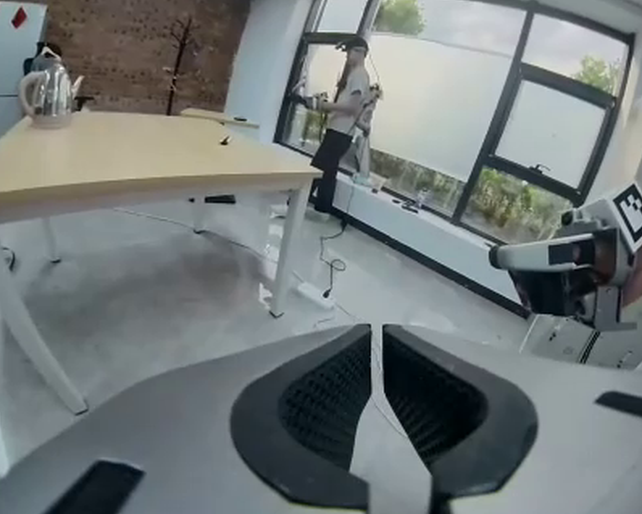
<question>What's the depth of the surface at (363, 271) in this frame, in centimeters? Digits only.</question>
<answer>172.9</answer>
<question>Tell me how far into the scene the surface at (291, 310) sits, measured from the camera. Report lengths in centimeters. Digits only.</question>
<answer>128.9</answer>
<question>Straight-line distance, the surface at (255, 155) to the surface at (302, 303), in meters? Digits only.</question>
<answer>0.812</answer>
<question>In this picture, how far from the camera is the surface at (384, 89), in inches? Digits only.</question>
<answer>78.5</answer>
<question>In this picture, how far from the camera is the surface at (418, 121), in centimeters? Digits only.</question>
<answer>187.9</answer>
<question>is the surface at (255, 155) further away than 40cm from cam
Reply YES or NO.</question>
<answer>YES</answer>
